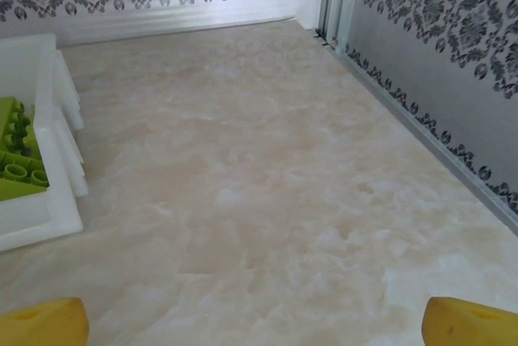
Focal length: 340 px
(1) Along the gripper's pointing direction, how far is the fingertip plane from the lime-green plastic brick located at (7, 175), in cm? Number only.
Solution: 13.8
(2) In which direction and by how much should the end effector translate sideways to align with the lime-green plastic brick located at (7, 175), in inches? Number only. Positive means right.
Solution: -6.5
